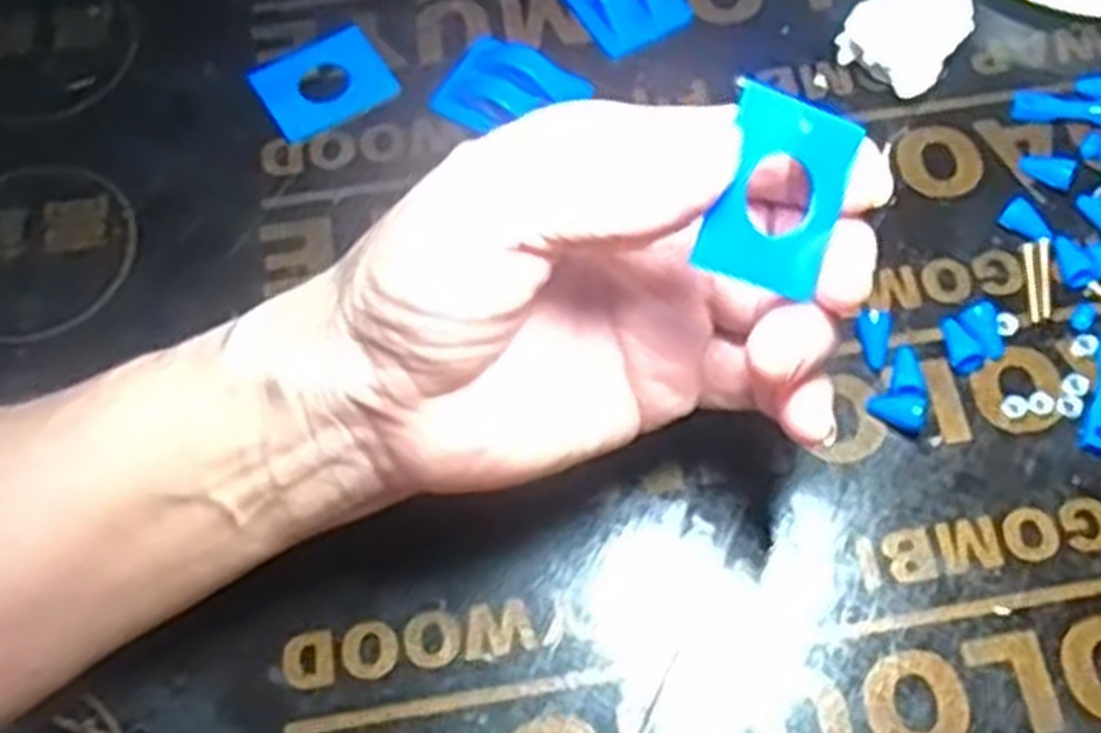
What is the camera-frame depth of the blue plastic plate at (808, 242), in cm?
26.3
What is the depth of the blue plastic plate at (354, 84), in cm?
40.1
